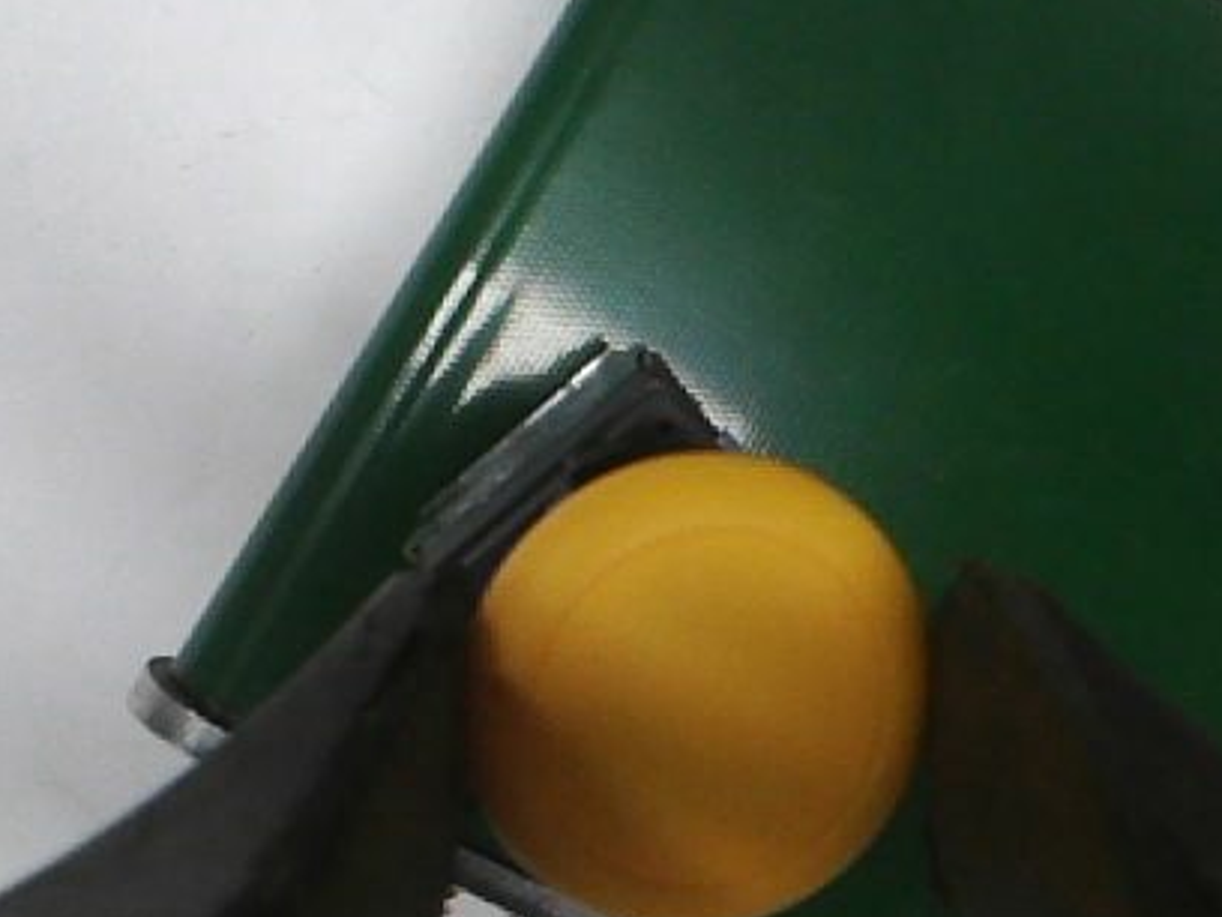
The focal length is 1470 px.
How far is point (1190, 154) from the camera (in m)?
0.21
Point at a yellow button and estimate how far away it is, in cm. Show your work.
Location: (699, 636)
Edges: (471, 692), (920, 692)
Apparent size = 920 - 471 = 449 px
True size ≈ 3.8 cm
Depth = focal length * true size / apparent size = 1470 * 3.8 / 449 = 12.4 cm
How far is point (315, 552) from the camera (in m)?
0.18
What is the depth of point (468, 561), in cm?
14.7
